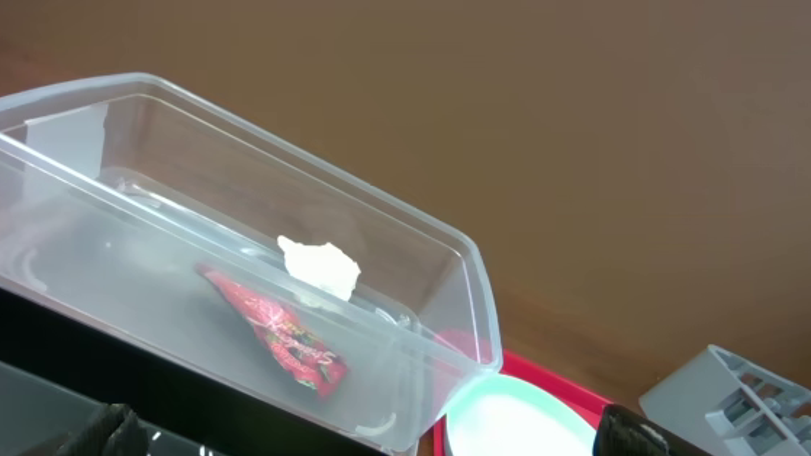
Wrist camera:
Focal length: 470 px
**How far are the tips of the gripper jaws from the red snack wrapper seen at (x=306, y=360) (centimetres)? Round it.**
Around 19 centimetres

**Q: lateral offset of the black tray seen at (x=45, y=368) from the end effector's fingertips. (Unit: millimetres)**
Left 171 millimetres

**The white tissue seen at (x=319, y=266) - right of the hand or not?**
No

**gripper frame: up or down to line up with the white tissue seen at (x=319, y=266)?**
Down

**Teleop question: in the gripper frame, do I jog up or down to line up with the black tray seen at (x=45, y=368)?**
Down

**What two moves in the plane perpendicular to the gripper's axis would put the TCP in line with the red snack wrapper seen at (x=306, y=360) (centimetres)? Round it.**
Left 4 centimetres and down 10 centimetres

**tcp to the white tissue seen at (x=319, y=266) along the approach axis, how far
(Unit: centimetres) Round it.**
Around 27 centimetres

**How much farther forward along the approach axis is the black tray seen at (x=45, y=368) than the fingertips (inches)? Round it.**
Around 5 inches

